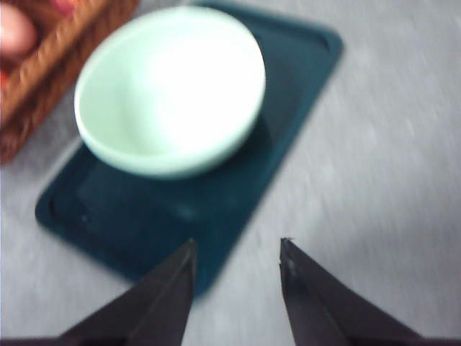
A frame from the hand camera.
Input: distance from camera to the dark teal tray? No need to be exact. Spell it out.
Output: Twenty-five centimetres.
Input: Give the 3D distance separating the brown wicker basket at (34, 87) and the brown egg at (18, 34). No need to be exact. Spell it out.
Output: Nine centimetres.
